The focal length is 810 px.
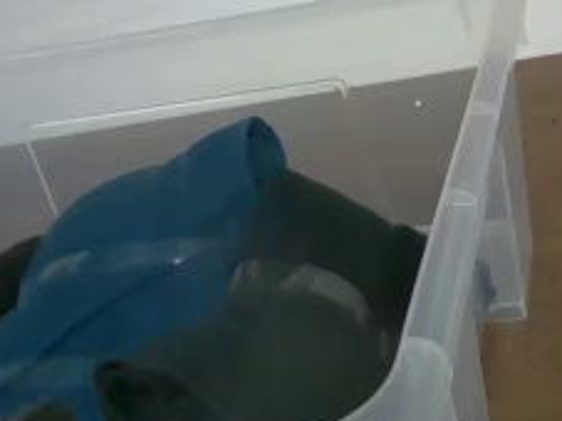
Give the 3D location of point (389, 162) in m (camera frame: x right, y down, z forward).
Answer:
(0.058, -0.026, 0.426)

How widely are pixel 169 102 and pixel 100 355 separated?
16.3 cm

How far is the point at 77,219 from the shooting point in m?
0.41

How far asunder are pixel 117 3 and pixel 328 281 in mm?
442

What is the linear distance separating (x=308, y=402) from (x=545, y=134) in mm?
304

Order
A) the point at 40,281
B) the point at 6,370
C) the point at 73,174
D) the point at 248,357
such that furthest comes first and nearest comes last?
the point at 73,174 → the point at 40,281 → the point at 6,370 → the point at 248,357

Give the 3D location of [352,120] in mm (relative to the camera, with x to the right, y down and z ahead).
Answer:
(38, -47, 420)

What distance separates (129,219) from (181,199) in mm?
25

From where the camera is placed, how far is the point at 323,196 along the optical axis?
367 millimetres

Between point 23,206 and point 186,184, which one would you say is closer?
point 186,184

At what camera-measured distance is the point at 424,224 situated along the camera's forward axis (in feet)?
1.44

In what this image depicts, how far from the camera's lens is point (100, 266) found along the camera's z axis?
14.38 inches

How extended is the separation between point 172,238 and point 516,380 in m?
0.16

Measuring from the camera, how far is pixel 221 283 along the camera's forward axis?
0.34 meters

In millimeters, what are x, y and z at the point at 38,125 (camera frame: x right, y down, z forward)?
(-130, -49, 485)

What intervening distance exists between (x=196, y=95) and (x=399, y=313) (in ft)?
0.61

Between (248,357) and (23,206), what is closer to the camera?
(248,357)

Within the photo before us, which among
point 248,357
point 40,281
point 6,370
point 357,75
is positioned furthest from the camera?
point 357,75

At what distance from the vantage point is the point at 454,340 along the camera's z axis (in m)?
0.17

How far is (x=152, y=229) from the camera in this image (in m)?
0.38

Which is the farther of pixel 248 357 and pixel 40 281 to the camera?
pixel 40 281

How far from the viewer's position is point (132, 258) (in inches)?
14.39

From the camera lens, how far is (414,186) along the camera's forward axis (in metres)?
0.43
